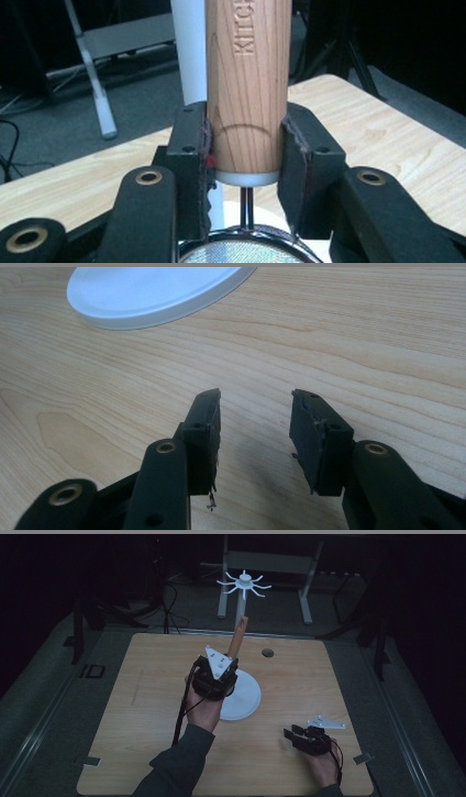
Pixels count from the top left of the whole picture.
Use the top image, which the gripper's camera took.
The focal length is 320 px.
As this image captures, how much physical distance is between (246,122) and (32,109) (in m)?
1.929

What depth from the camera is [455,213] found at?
389mm

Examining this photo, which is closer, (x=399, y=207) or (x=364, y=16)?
(x=399, y=207)

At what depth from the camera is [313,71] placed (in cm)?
144.7

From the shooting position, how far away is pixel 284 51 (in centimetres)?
9.0

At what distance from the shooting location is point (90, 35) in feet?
4.845

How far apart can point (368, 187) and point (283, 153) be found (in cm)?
2.9

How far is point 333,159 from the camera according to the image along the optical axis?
77 mm

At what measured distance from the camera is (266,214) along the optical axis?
0.382m

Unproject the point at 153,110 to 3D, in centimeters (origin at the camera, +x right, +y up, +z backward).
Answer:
(-41.3, 11.0, -161.5)

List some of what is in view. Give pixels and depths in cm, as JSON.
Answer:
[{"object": "wooden handle", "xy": [248, 54], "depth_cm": 8.6}]

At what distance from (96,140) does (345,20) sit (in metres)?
1.230

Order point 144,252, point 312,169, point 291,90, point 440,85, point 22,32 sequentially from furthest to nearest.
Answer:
point 22,32
point 440,85
point 291,90
point 312,169
point 144,252

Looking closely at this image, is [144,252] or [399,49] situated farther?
[399,49]

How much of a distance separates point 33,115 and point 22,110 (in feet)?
0.328

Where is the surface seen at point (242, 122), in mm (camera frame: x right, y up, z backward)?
(3, 3, -91)

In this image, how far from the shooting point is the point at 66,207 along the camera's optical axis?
405 millimetres

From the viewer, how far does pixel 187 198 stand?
7.7cm
